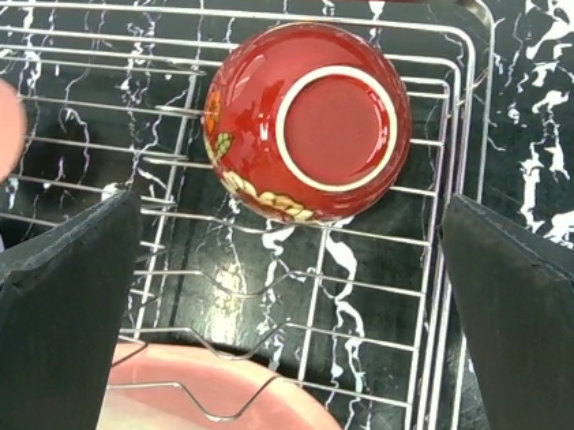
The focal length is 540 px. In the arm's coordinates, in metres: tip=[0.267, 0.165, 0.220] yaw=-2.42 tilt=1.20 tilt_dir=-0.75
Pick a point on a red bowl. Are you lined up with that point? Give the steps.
Red bowl: at (306, 108)
Spot straight below the gripper: (373, 265)
Offset right in the image ≈ -0.013 m
Offset up in the image ≈ 0.062 m
Image right, in the arm's axes = (cos(yaw), sin(yaw)) = (cos(-2.42), sin(-2.42)) = (-0.751, -0.661)
Image up, in the arm's axes = (-sin(yaw), cos(yaw)) = (0.661, -0.751)
Move = offset right × image right + offset up × image up = -0.013 × (-0.751, -0.661) + 0.062 × (0.661, -0.751) = (0.051, -0.038) m
New position = tip + move = (0.267, 0.165) + (0.051, -0.038) = (0.318, 0.127) m
Length of the move = √(0.051² + (-0.038)²) = 0.064 m
Lined up (within 0.02 m)? 0.064 ≥ 0.02, so no
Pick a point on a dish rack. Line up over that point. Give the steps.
Dish rack: at (109, 58)
Spot straight below the gripper: (373, 265)
Offset right in the image ≈ -0.201 m
Offset up in the image ≈ 0.169 m
Image right, in the arm's axes = (cos(yaw), sin(yaw)) = (cos(-2.42), sin(-2.42)) = (-0.751, -0.661)
Image up, in the arm's axes = (-sin(yaw), cos(yaw)) = (0.661, -0.751)
Move = offset right × image right + offset up × image up = -0.201 × (-0.751, -0.661) + 0.169 × (0.661, -0.751) = (0.263, 0.006) m
New position = tip + move = (0.267, 0.165) + (0.263, 0.006) = (0.530, 0.171) m
Length of the move = √(0.263² + 0.006²) = 0.263 m
Lined up before moving (within 0.02 m)? 0.263 ≥ 0.02, so no
